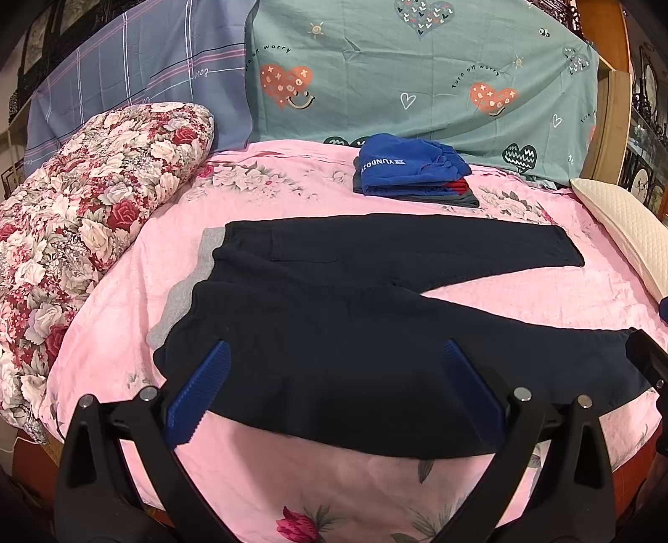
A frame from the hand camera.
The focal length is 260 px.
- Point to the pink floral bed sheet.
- (293,184)
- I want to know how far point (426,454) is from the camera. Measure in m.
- 0.144 m
